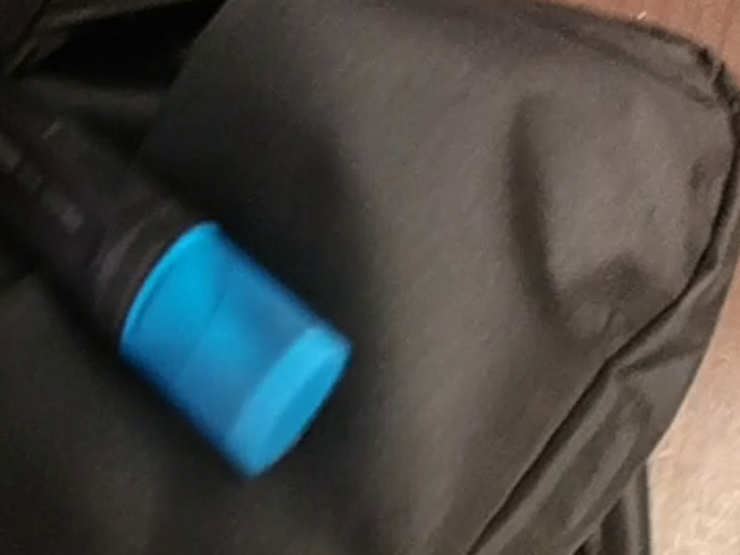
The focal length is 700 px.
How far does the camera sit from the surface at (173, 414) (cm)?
The camera is 11.5 cm from the surface at (173, 414).
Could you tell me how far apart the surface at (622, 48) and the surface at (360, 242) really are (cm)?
My estimate is 8.6 cm.
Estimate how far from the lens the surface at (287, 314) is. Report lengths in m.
Roughly 0.103 m from the viewpoint.
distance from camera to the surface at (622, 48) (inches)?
That's 6.0 in.
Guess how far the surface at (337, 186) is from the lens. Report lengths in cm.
Close to 11.6 cm.
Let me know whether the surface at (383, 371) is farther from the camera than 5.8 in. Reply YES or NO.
NO.
